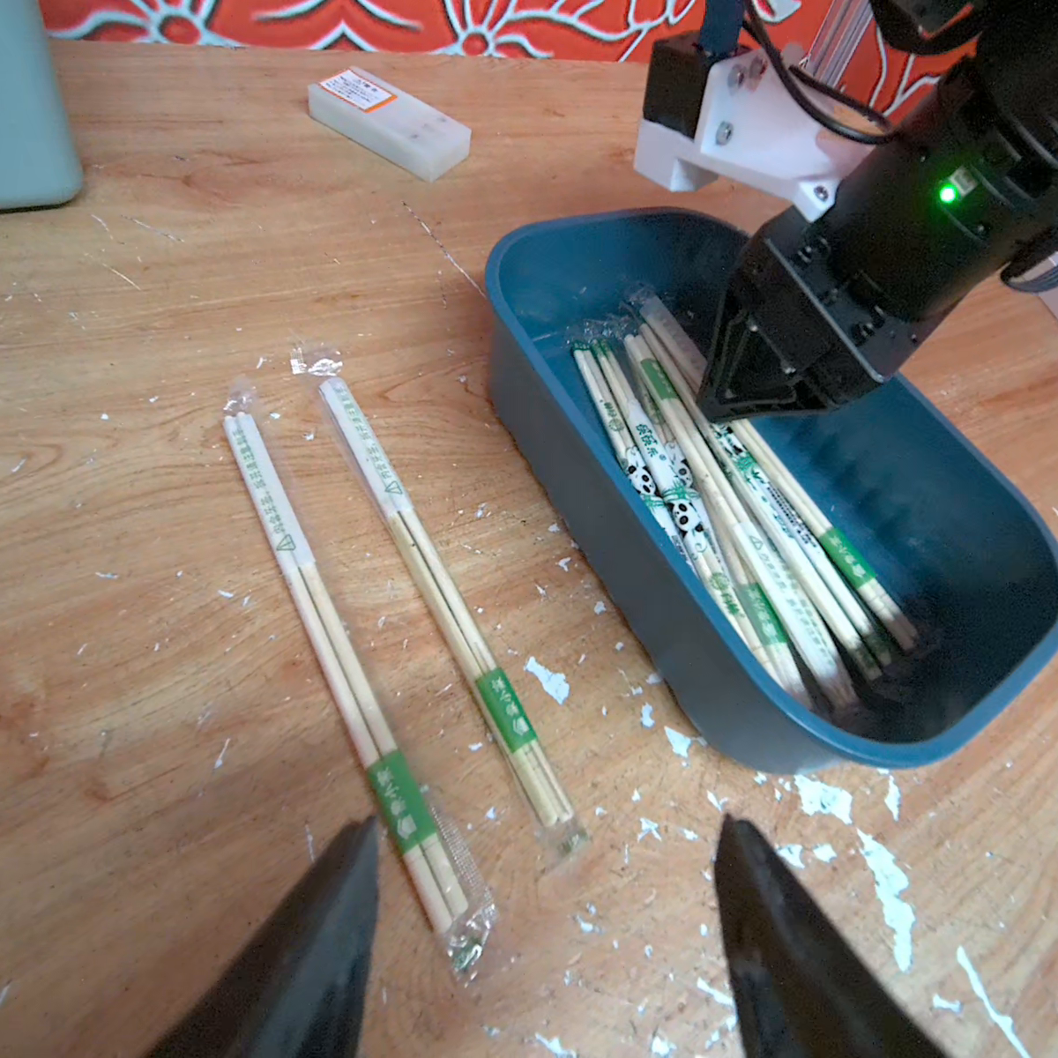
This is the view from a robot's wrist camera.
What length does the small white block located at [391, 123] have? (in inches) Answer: 4.0 in
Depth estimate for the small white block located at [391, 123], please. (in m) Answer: 0.379 m
